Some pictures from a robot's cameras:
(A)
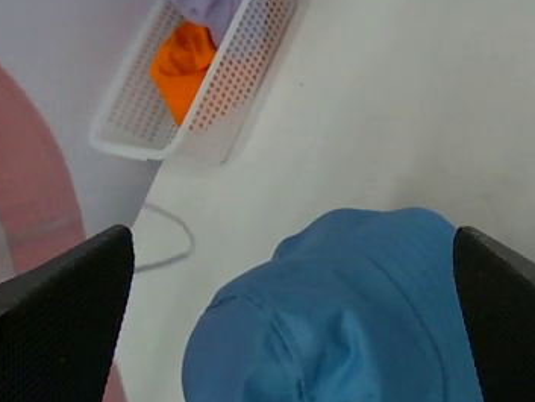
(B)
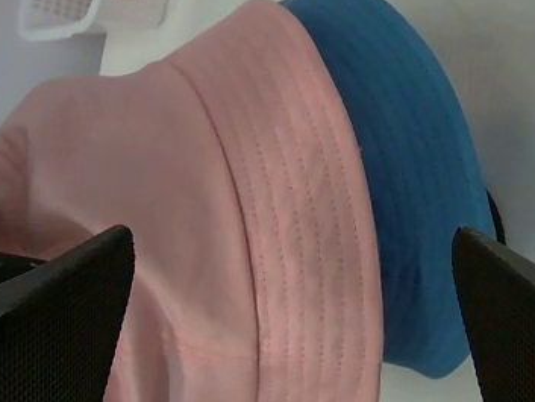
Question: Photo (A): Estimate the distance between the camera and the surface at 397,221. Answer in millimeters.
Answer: 365 mm

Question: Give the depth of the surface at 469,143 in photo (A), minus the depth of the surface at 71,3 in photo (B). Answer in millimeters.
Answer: -293 mm

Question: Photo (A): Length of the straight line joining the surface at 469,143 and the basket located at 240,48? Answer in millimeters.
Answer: 355 mm

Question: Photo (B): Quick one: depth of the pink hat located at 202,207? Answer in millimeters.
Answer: 231 mm

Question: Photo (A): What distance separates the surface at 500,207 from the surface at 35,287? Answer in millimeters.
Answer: 483 mm

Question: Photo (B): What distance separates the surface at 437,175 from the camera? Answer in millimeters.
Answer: 245 mm

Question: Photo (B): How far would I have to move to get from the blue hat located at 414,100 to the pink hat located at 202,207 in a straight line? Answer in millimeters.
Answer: 100 mm

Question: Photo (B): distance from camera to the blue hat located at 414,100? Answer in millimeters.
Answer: 248 mm

